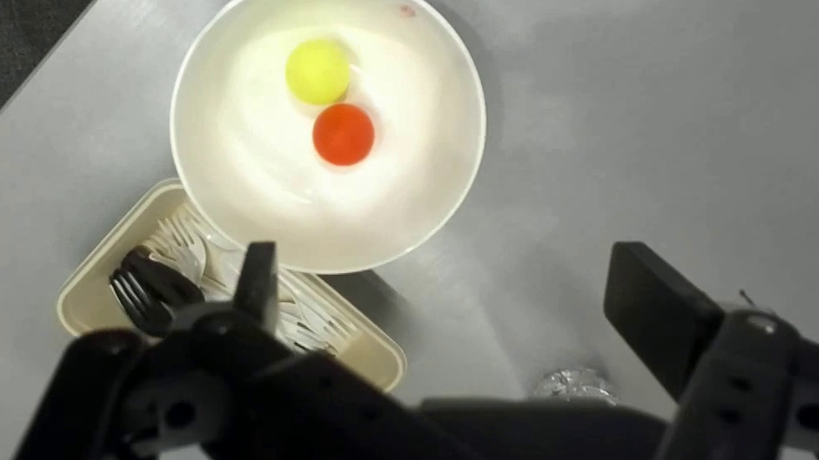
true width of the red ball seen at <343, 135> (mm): 38
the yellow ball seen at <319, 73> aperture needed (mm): 39
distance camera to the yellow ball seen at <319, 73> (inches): 14.3
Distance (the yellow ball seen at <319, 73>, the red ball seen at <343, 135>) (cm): 4.1
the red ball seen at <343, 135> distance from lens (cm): 37.8
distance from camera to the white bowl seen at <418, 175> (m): 0.388
